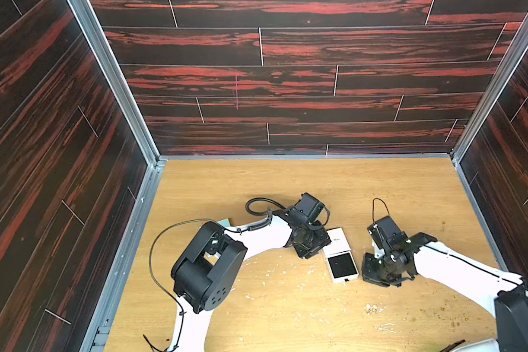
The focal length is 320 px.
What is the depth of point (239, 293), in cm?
90.1
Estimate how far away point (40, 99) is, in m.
0.708
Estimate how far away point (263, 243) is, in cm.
62.8
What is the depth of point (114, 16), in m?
0.843
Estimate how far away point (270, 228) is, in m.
0.650
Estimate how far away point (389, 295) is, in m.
0.890
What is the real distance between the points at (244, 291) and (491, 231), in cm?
84.1
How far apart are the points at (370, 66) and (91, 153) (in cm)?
84.0
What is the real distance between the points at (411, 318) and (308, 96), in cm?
72.0
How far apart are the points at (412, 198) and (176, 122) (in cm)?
87.4
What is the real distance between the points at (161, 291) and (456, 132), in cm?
111.8
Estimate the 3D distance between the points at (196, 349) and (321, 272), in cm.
41.7
